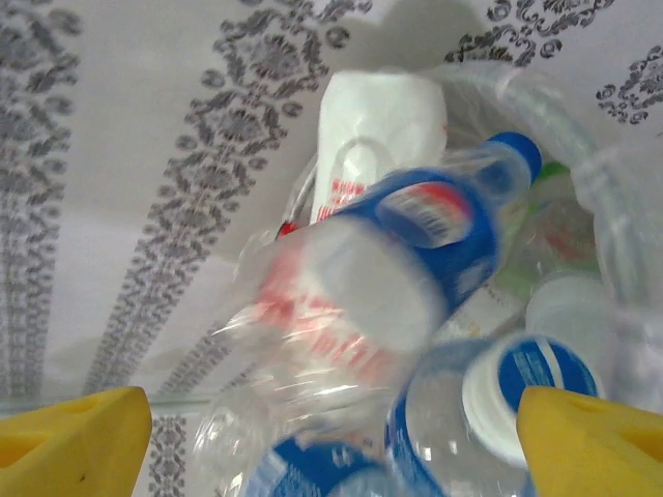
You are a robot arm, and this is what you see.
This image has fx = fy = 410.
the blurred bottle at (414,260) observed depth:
15.2 cm
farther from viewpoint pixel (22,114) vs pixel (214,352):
Pixel (214,352)
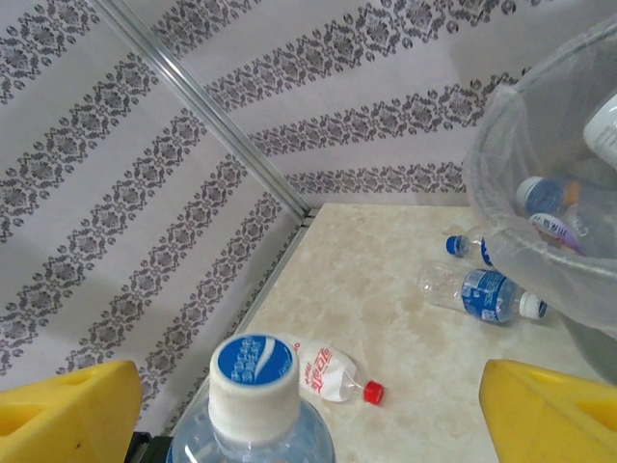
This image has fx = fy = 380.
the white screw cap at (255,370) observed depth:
12.2 cm
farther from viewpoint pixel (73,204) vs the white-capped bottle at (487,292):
Pixel (73,204)
